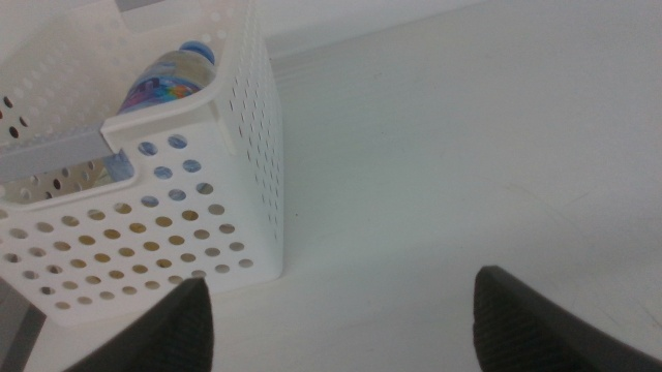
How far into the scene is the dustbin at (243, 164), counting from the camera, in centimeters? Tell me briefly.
It's 26.3 cm away.
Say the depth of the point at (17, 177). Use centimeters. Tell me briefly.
I'd say 22.9 cm.
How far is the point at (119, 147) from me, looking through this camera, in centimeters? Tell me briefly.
Roughly 22.3 cm from the viewpoint.
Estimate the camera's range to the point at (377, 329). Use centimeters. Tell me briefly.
26.6 cm, roughly.
